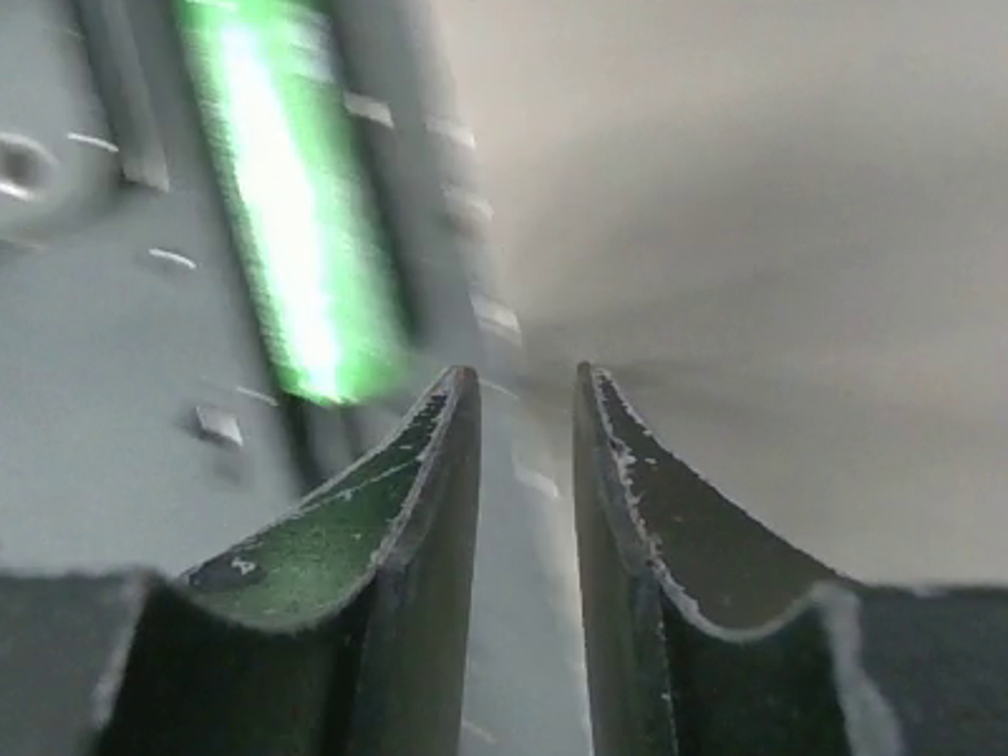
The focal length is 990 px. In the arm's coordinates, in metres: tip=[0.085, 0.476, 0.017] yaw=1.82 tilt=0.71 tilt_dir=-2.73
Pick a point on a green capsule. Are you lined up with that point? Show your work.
Green capsule: pixel (280, 129)
Where the gripper would land, going straight down: (532, 376)
Offset right in the image ≈ -0.039 m
Offset up in the image ≈ 0.037 m
Image right, in the arm's axes = (cos(yaw), sin(yaw)) = (cos(1.82), sin(1.82)) = (-0.247, 0.969)
Image up, in the arm's axes = (-sin(yaw), cos(yaw)) = (-0.969, -0.247)
Move = offset right × image right + offset up × image up = -0.039 × (-0.247, 0.969) + 0.037 × (-0.969, -0.247) = (-0.026, -0.047) m
New position = tip + move = (0.085, 0.476) + (-0.026, -0.047) = (0.059, 0.429) m
Length of the move = √((-0.026)² + (-0.047)²) = 0.054 m
Lined up (within 0.02 m)? 0.054 ≥ 0.02, so no
